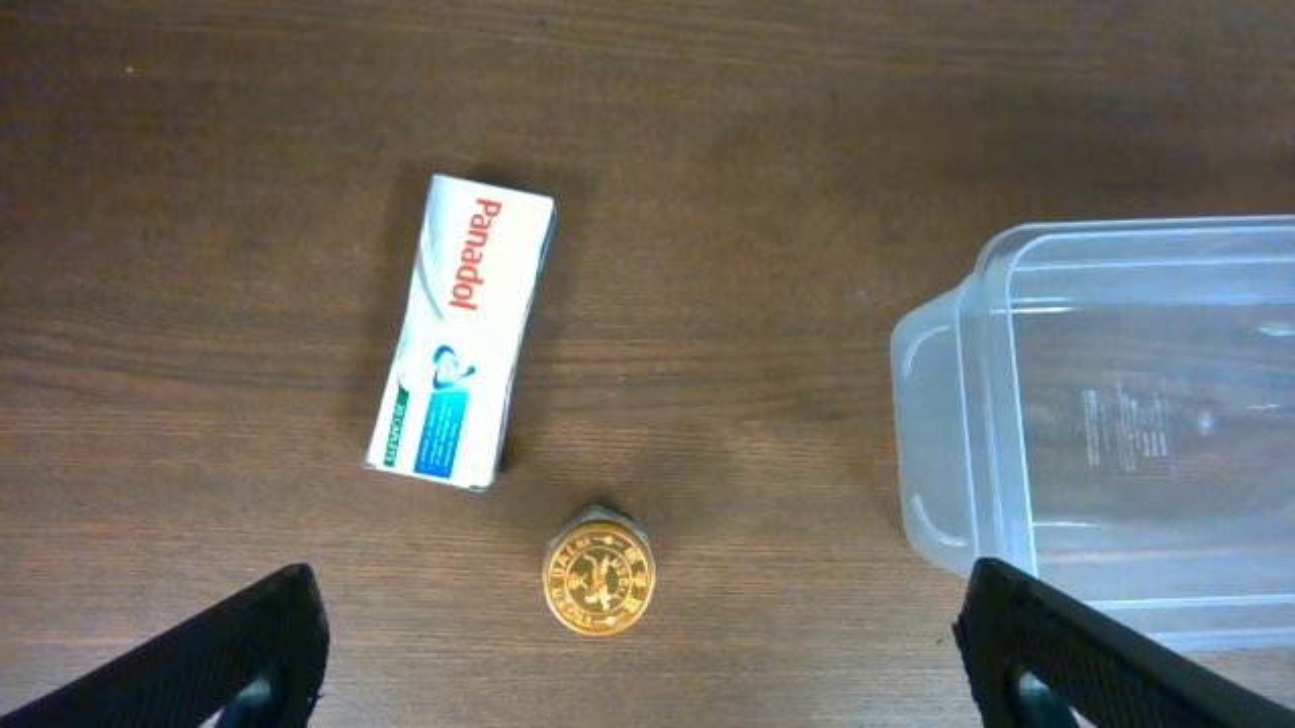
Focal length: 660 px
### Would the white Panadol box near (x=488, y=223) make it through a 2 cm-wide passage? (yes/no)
No

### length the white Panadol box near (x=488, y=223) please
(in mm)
About 120 mm.

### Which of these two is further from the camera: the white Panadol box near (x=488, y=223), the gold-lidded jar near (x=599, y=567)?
The white Panadol box.

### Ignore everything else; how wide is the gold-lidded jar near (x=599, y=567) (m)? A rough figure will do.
Looks like 0.04 m.

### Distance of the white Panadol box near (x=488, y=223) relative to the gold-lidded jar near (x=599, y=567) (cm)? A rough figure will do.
Close to 14 cm.

